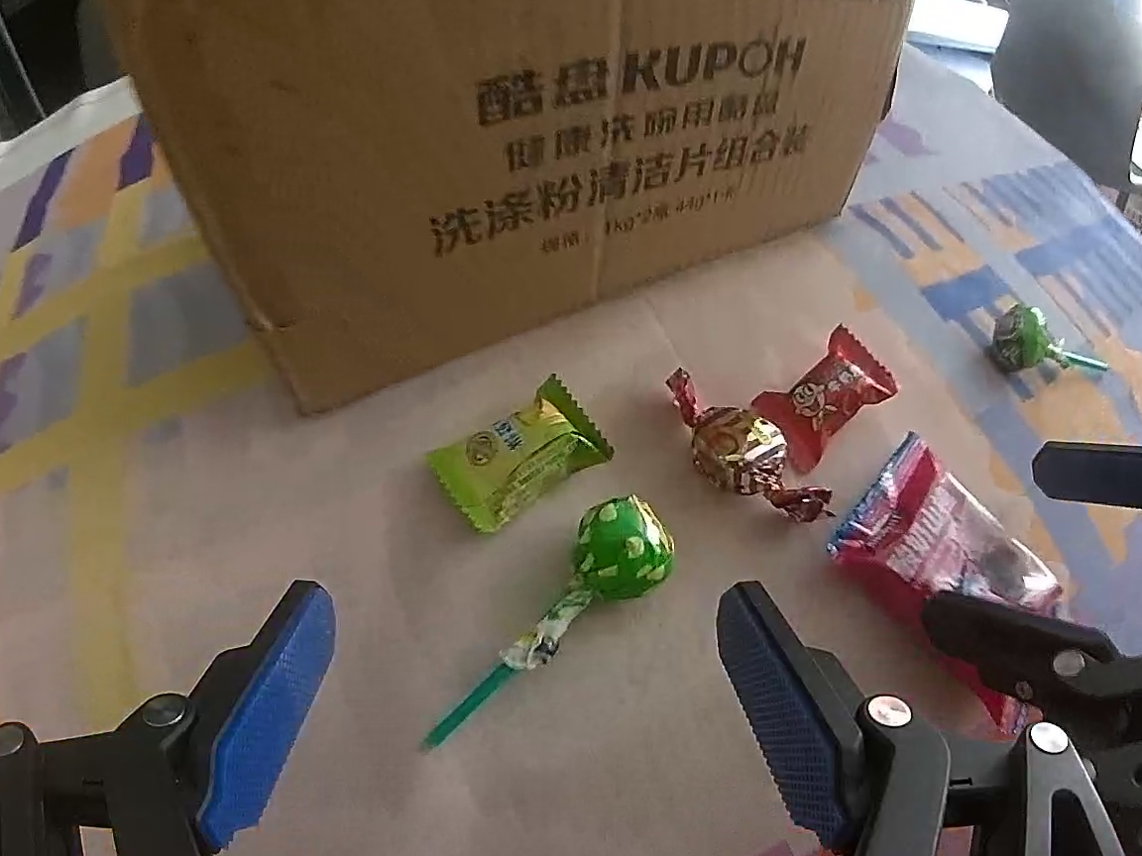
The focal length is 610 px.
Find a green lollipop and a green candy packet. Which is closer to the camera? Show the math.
Green lollipop: pixel (616, 554), depth ≈ 13.5 cm
Green candy packet: pixel (517, 463), depth ≈ 15.9 cm
Compare the depths: 13.5 < 15.9
Answer: green lollipop
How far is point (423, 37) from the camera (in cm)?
10.1
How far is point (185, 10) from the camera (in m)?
0.075
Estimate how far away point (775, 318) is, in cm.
19.8
